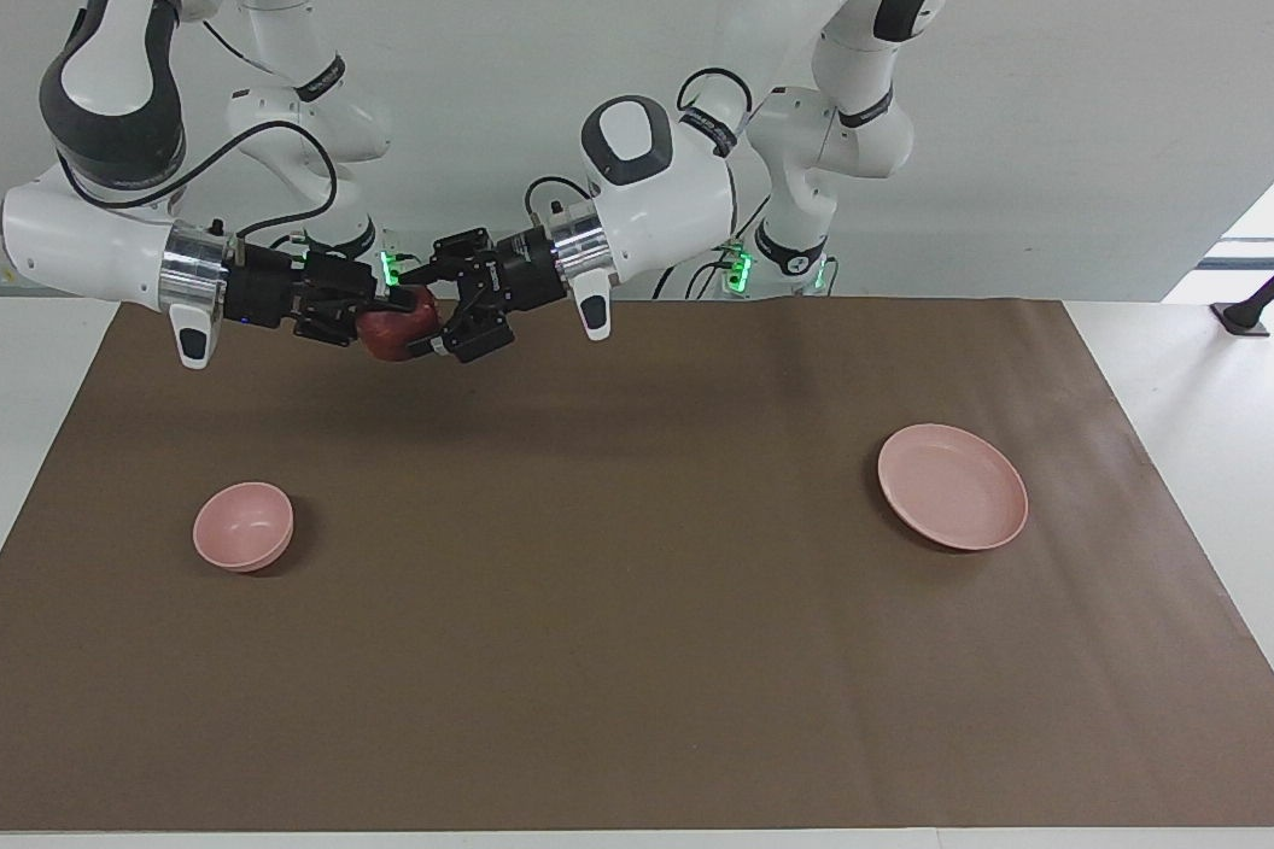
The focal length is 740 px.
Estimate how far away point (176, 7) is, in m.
0.646
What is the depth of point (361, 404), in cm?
111.0
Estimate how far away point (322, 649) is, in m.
0.888
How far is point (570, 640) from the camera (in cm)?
90.0
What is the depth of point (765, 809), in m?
0.792
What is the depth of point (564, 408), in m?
1.112
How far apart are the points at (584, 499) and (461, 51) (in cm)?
105.3
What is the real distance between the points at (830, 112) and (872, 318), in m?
0.331
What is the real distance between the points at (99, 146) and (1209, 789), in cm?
125.9
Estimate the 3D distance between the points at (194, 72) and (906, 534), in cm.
162.3
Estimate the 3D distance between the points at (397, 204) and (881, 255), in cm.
128.8
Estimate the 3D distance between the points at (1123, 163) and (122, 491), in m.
2.218
